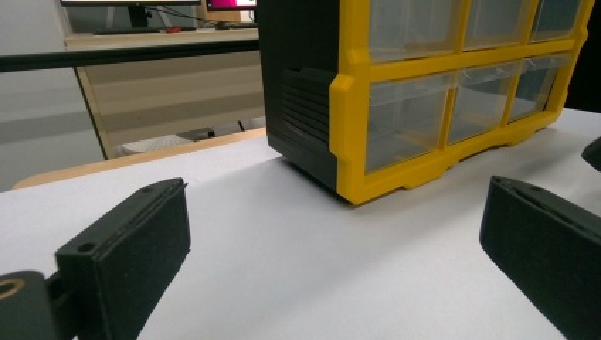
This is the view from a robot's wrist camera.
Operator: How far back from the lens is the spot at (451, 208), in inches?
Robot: 10.4 inches
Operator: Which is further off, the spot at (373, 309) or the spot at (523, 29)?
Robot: The spot at (523, 29)
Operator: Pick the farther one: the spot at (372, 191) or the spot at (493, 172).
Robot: The spot at (493, 172)
